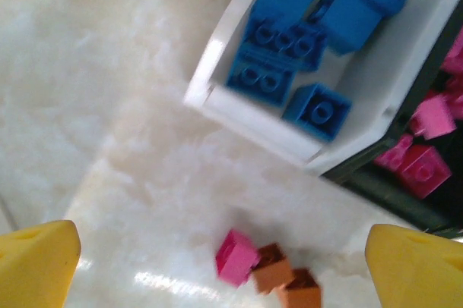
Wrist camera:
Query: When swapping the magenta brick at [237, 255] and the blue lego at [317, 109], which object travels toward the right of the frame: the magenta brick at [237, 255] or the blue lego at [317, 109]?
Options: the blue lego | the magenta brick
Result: the magenta brick
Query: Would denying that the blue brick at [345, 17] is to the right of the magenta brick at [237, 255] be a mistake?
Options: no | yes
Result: yes
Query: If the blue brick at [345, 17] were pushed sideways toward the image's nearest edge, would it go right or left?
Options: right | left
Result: right
